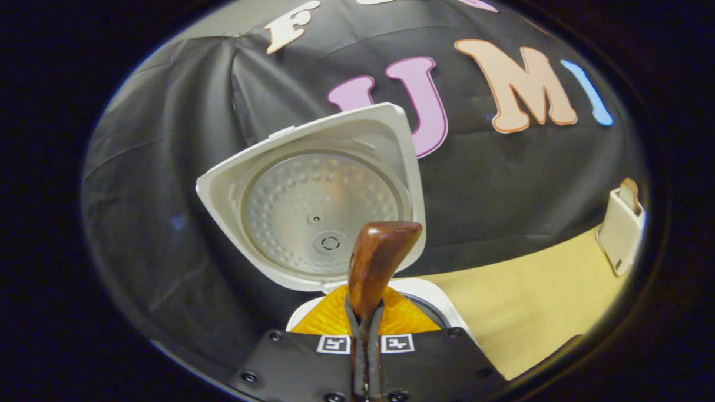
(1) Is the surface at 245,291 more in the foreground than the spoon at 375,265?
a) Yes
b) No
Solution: b)
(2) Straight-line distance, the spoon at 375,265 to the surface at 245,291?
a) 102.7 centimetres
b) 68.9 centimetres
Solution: b)
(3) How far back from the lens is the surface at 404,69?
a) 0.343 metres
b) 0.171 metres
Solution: a)
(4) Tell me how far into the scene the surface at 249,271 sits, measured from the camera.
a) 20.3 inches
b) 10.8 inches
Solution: a)
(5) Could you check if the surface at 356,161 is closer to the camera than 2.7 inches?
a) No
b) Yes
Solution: a)
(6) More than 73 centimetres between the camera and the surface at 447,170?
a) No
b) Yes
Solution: a)
